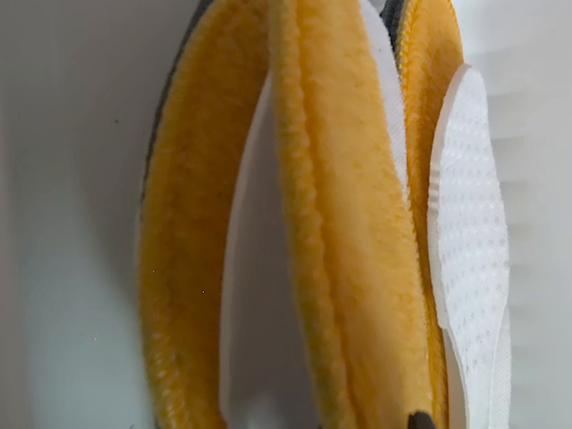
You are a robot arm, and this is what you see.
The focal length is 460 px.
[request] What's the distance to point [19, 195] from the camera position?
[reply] approximately 11.1 centimetres
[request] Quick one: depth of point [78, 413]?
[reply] approximately 12.3 centimetres
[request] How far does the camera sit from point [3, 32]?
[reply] approximately 10.5 centimetres
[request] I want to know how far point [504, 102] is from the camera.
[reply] approximately 22.6 centimetres
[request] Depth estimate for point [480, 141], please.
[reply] approximately 18.0 centimetres
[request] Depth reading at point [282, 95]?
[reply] approximately 7.9 centimetres
